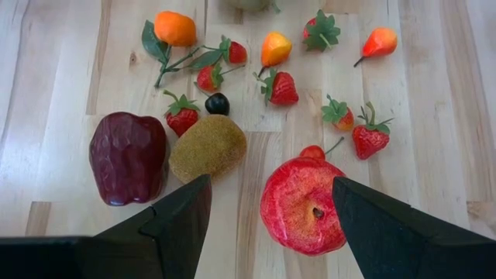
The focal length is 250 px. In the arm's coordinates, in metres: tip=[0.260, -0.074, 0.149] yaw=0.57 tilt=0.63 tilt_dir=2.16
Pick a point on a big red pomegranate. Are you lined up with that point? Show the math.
Big red pomegranate: at (301, 205)
Where the gripper would land if lowered straight down: (265, 198)
Error right in the image ≈ 0.027 m
Error up in the image ≈ -0.006 m
Image right, in the arm's axes = (cos(yaw), sin(yaw)) = (cos(0.57), sin(0.57)) = (0.842, 0.540)
Image up, in the arm's axes = (-sin(yaw), cos(yaw)) = (-0.540, 0.842)
Move = error right × image right + error up × image up = 0.027 × (0.842, 0.540) + (-0.006) × (-0.540, 0.842) = (0.026, 0.010) m
Target = tip + move = (0.260, -0.074) + (0.026, 0.010) = (0.286, -0.064) m
Length of the move = √(0.026² + 0.010²) = 0.028 m
Lined up (within 0.02 m)? 0.028 ≥ 0.02, so no
